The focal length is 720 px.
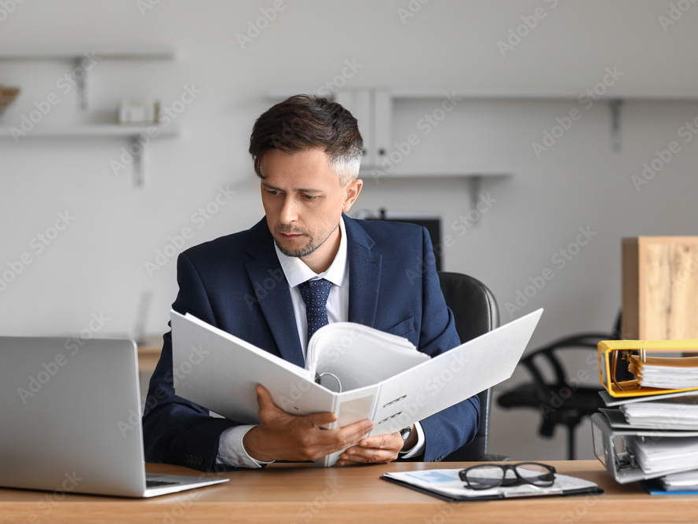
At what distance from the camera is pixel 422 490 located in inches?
36.4

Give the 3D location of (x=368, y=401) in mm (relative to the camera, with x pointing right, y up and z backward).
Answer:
(28, -196, -1008)

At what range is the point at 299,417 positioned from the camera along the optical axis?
1038 millimetres

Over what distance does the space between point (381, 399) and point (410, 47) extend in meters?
2.72

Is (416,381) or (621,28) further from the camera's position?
(621,28)

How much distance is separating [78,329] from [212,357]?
8.93 ft

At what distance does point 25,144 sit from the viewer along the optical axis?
11.3ft

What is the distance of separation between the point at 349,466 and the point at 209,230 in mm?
2448

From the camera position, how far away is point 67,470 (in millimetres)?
912

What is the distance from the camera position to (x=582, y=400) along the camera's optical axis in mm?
2876

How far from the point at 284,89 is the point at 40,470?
2682mm

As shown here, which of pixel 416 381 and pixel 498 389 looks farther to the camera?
pixel 498 389

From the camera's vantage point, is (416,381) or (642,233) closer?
(416,381)

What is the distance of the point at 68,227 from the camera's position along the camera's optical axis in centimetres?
346

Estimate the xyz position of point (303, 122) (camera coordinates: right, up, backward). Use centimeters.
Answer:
(-9, 27, -138)

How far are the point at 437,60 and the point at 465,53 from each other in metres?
0.14

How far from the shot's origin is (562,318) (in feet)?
11.4

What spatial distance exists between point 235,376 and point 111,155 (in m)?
2.71

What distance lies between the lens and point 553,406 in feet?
9.53

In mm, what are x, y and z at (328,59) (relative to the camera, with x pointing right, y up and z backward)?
(-97, 963, -3432)

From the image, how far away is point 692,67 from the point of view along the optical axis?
11.3 ft
